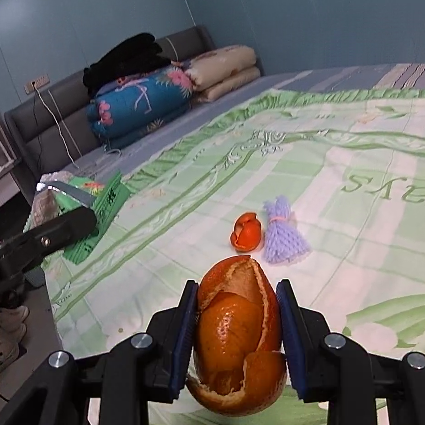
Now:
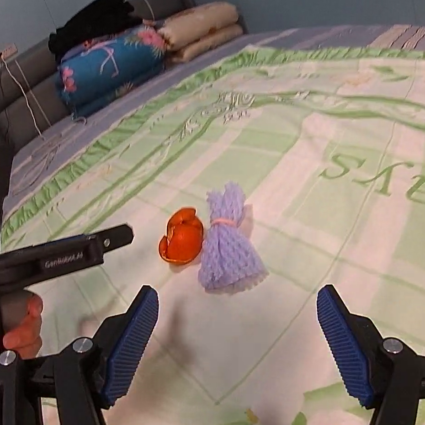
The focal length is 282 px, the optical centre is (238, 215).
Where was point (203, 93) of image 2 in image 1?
[236, 131]
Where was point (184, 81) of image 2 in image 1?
[215, 120]
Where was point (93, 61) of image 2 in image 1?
[127, 97]
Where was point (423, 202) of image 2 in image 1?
[413, 201]
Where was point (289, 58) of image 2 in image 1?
[308, 101]
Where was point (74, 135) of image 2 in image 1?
[110, 164]
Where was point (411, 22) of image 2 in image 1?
[412, 60]
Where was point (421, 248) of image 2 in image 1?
[413, 228]
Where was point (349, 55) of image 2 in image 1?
[359, 98]
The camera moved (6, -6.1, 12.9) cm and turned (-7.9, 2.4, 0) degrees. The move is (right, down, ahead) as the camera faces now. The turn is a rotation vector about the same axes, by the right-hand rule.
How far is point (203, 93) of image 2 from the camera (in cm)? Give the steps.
Same point in image 1: (236, 131)
Lens distortion: too large to triangulate
Depth by eye ≈ 77.5 cm
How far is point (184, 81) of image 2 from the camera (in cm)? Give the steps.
Same point in image 1: (215, 120)
Lens distortion: too large to triangulate
Depth by eye ≈ 101.2 cm
